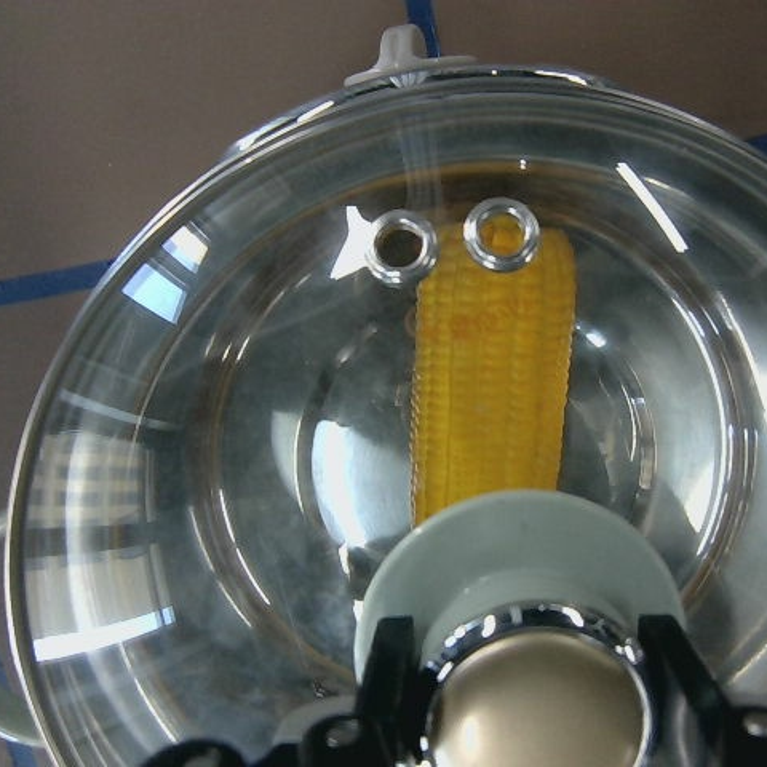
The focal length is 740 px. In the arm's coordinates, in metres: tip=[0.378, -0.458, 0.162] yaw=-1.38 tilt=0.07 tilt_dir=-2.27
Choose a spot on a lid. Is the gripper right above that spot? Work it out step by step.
Lid: at (751, 400)
Going straight down, the gripper lands at: (526, 656)
Offset right in the picture ≈ 0.084 m
Offset up in the picture ≈ 0.040 m
Picture right, in the arm's axes = (cos(yaw), sin(yaw)) = (cos(-1.38), sin(-1.38)) = (0.190, -0.982)
Picture up, in the arm's axes = (-sin(yaw), cos(yaw)) = (0.982, 0.190)
Move = offset right × picture right + offset up × picture up = 0.084 × (0.190, -0.982) + 0.040 × (0.982, 0.190) = (0.055, -0.075) m
Goal = tip + move = (0.378, -0.458) + (0.055, -0.075) = (0.433, -0.533) m
Distance to move = √(0.055² + (-0.075)²) = 0.093 m
Lined up (within 0.02 m)? 0.093 ≥ 0.02, so no
